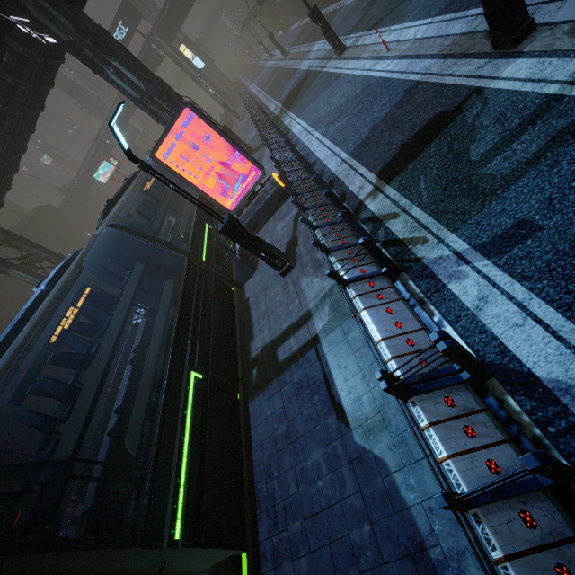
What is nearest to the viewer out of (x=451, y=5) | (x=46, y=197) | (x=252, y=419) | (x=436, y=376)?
(x=436, y=376)

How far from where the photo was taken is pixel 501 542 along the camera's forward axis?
2.61 meters

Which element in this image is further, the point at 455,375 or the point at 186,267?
the point at 186,267

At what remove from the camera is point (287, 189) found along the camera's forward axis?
916 cm

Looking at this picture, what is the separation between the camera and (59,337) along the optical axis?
5.64 meters

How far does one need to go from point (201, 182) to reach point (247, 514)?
15.7m

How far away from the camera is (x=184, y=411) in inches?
244

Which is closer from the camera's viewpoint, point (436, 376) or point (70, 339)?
point (436, 376)

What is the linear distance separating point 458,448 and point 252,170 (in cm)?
1638

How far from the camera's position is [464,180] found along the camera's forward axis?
570cm

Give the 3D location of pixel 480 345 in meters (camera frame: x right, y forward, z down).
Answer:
(2.77, 4.13, 0.83)

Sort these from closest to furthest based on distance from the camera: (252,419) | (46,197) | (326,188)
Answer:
(252,419) < (326,188) < (46,197)

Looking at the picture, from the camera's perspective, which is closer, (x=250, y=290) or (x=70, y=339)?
(x=70, y=339)

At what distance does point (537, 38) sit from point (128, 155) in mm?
9062

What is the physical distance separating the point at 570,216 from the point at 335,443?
16.4ft

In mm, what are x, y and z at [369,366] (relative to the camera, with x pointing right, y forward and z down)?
(1519, 5312, 1453)

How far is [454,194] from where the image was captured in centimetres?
572

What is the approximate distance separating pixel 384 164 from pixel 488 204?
3547mm

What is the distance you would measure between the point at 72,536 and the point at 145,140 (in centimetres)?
5339

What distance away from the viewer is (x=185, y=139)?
595 inches

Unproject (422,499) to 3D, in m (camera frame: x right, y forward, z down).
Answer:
(1.78, 3.79, 2.79)

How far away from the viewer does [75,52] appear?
12344mm

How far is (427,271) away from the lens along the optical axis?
5.35 m
